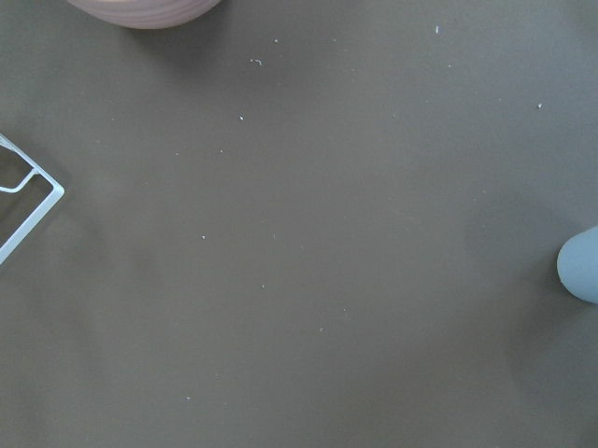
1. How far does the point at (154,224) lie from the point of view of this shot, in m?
0.375 m, roughly.
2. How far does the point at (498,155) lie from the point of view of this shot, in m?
0.381 m, roughly.
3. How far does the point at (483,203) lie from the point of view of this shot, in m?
0.375 m, roughly.
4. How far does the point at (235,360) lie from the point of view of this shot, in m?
0.358 m, roughly.
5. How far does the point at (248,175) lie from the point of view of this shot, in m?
0.380 m, roughly.
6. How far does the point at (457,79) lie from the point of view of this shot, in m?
0.391 m, roughly.
